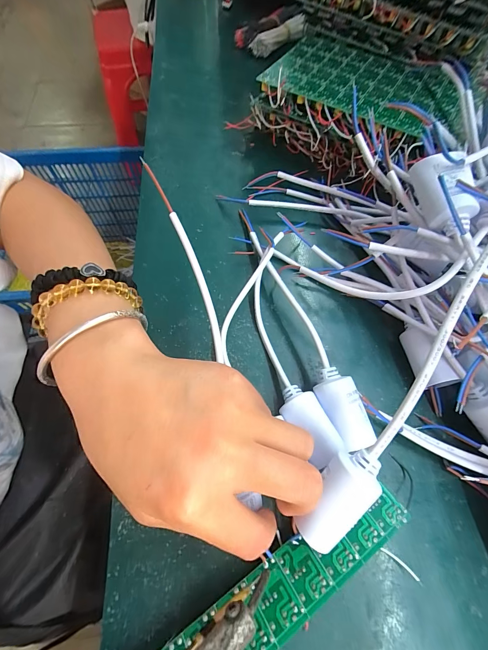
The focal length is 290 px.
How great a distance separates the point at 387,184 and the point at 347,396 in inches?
6.44

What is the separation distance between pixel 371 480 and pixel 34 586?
32.3 cm

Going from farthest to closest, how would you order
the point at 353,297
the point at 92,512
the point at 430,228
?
the point at 92,512
the point at 353,297
the point at 430,228

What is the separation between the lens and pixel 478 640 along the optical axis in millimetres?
159

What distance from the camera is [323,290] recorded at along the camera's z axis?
0.843 ft

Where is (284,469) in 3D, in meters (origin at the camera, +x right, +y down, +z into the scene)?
(0.017, 0.060, 0.121)

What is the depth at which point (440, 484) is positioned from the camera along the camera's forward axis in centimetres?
19.0

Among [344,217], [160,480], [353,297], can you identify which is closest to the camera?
[160,480]

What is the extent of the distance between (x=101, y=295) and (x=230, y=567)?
0.572 feet

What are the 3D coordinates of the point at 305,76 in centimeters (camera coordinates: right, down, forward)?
(6.0, -24.0, 28.1)

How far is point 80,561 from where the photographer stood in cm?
28.7

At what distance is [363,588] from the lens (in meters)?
0.166

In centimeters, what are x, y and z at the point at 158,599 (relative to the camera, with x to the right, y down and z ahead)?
(-4.7, 15.2, 16.1)

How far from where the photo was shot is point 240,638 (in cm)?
12.0

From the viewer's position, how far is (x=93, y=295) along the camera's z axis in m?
0.171

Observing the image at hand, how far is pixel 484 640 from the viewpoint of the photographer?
6.26 inches

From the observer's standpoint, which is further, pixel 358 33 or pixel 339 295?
pixel 358 33

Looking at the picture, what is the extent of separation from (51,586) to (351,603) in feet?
0.904

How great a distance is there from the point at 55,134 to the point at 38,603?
226.0 centimetres

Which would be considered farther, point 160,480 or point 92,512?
point 92,512

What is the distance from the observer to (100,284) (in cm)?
17.2

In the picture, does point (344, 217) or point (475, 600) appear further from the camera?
point (344, 217)
